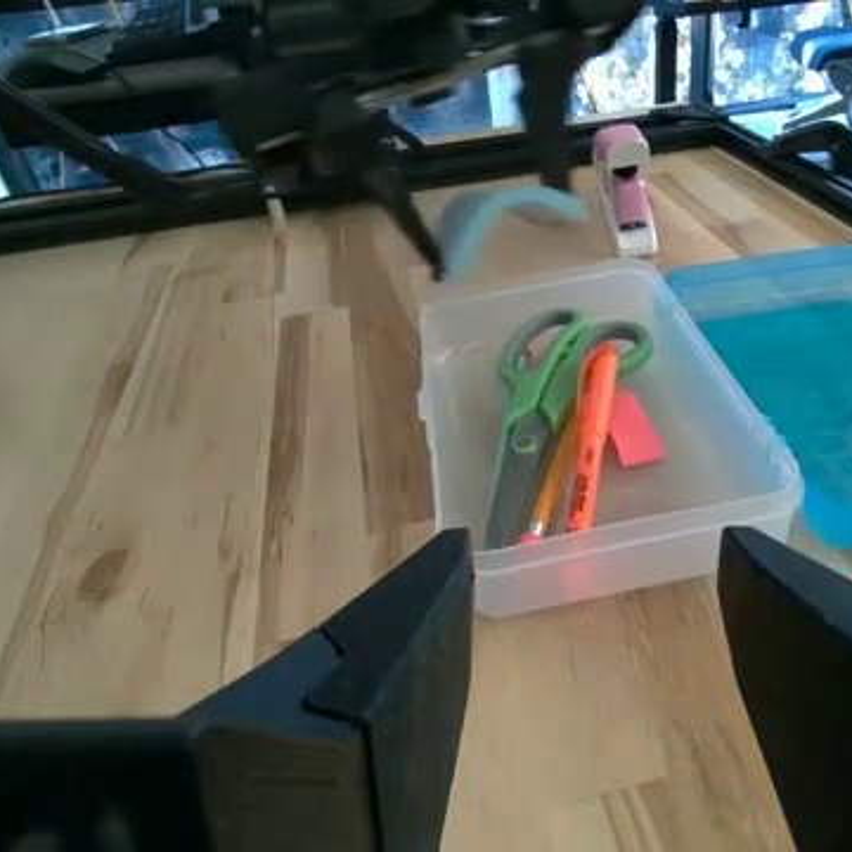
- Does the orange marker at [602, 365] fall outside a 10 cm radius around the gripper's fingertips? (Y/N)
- Y
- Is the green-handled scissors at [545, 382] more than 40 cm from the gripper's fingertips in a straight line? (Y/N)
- N
